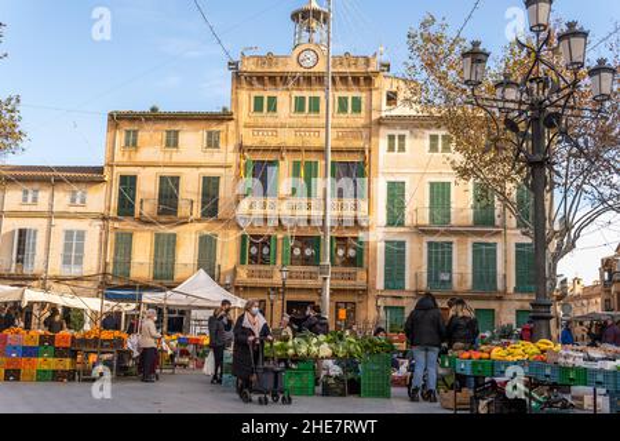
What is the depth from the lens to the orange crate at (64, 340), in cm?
1372.7
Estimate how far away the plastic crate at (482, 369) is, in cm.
924.6
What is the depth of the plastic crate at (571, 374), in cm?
812.5
